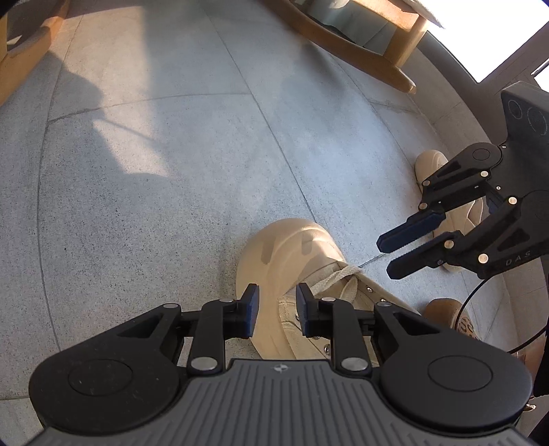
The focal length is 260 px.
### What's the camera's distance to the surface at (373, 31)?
roughly 61.3 centimeters

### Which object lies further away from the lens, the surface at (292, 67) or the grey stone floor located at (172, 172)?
the surface at (292, 67)

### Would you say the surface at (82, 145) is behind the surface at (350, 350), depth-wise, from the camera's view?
yes

